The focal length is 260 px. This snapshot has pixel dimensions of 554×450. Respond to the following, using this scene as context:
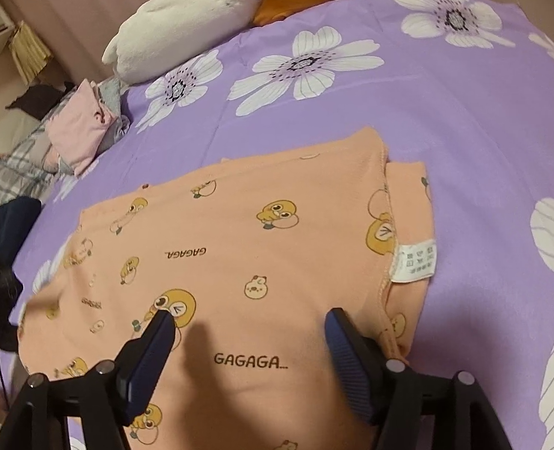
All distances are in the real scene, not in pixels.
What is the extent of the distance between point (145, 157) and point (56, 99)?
134.4 cm

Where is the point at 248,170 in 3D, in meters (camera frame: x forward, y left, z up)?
(0.191, 0.021, 0.040)

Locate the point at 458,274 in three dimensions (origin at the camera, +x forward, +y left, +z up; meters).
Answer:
(0.104, -0.089, -0.022)

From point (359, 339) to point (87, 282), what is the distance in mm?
226

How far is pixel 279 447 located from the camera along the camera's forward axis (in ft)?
0.248

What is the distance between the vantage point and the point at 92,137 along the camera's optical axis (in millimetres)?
500

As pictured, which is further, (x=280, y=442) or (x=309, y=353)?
(x=309, y=353)

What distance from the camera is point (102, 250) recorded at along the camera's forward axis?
0.205m

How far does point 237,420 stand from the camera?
0.087 meters

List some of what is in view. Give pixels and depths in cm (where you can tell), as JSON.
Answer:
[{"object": "white care label", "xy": [413, 261], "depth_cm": 11.3}, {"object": "orange garment", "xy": [234, 267], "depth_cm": 13.9}, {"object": "bed", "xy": [465, 116]}]

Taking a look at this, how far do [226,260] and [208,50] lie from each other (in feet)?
1.739

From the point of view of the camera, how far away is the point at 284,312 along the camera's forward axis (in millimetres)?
115

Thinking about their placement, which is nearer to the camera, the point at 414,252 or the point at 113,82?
the point at 414,252

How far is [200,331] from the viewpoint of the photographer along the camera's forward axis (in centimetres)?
12.1

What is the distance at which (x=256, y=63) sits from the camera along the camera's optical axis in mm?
420

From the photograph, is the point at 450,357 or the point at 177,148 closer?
the point at 450,357

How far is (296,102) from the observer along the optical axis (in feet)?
0.871
